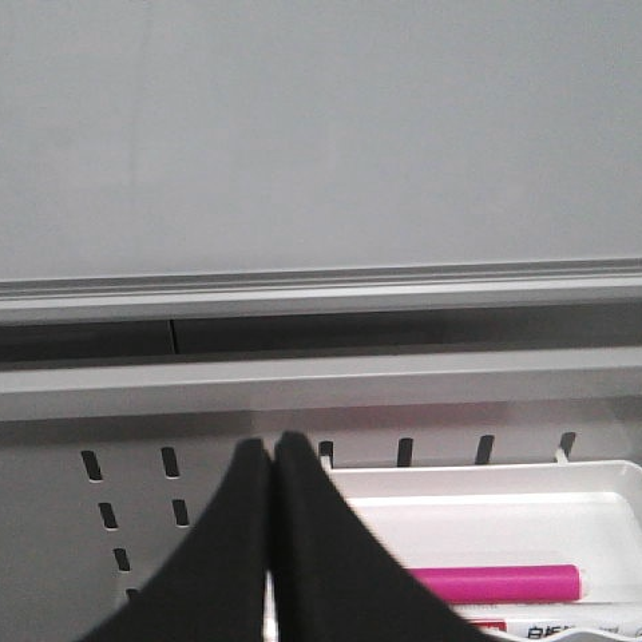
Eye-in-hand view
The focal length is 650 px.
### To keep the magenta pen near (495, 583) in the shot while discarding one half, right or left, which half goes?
left

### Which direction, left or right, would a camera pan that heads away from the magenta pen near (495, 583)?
left

